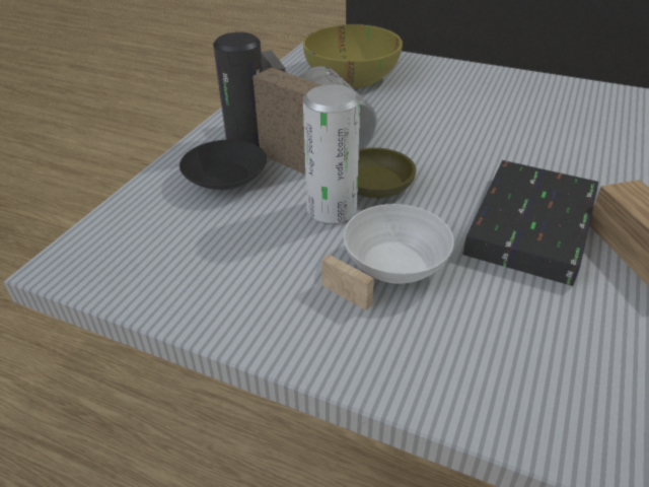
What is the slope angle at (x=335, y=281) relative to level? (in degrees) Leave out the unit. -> 90
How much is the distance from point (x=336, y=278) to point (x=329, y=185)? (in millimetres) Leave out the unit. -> 104
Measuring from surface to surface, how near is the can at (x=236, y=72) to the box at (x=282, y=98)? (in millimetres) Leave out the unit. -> 4
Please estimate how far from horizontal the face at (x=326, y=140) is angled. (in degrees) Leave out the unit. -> 90
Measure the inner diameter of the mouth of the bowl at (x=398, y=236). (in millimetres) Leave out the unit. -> 98
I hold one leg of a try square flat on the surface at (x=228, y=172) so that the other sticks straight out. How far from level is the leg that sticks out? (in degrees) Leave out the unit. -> 90
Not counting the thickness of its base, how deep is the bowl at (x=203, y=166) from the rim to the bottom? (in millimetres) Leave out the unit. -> 20
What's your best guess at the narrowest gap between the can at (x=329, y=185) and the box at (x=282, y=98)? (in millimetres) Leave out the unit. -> 44
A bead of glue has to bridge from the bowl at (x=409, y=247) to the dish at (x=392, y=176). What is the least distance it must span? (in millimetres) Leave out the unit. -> 49
